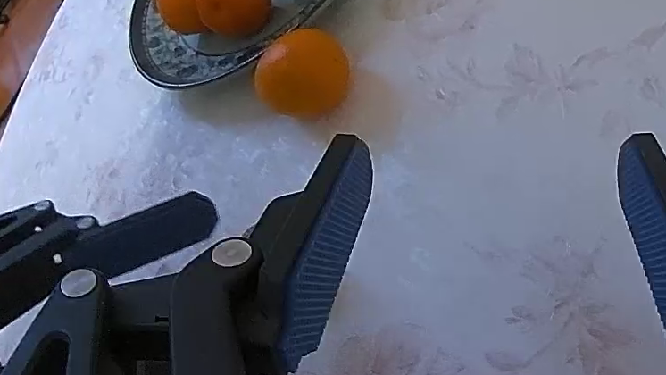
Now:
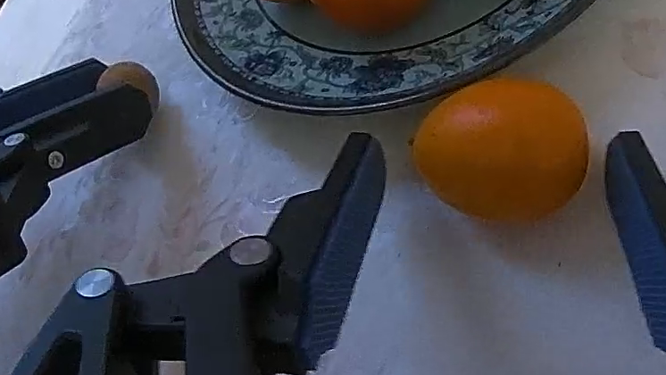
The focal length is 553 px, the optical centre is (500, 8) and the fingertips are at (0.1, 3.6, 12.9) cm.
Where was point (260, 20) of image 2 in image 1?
[185, 50]
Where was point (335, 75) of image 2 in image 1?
[224, 65]
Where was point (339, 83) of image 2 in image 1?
[226, 68]
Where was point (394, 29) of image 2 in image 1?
[254, 30]
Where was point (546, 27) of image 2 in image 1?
[330, 4]
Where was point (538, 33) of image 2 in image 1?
[325, 8]
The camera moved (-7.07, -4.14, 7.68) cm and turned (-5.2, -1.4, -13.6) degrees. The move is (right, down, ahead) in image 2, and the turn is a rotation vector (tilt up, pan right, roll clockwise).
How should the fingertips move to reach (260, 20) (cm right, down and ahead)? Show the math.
In image 1: (185, 50)
Lens distortion: too large to triangulate
Depth ~ 16.9 cm
Right of the camera ~ -7.9 cm
Down from the camera ~ 0.4 cm
Offset = (right, down, depth) - fingertips = (-7.9, 0.4, 16.9) - (0.1, 3.6, 12.9) = (-8.0, -3.2, 4.0) cm
Between the fingers? no
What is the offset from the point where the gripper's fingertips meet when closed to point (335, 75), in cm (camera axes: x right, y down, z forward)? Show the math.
In image 1: (224, 65)
Lens distortion: noticeable, but triangulation still works here
With the camera's turn undone = (224, 65) rotated by (5.2, 1.4, 13.6) degrees = (241, -49)
Disparity in y = -49 - 75 = -124 px
Pixels from centre = -49 - 8 = -57 px
Depth = (focal length * move down - pixels from centre * move ahead) / disparity = (553 * (-4.14) - (-57) * 7.68) / (-124) = (-2289.42 - (-437.76)) / (-124) = -1851.66 / (-124) = 14.9 cm
Right of the camera ~ -4.6 cm
Down from the camera ~ 1.9 cm
Offset = (right, down, depth) - fingertips = (-4.6, 1.9, 14.9) - (0.1, 3.6, 12.9) = (-4.7, -1.7, 2.0) cm
Between the fingers? no
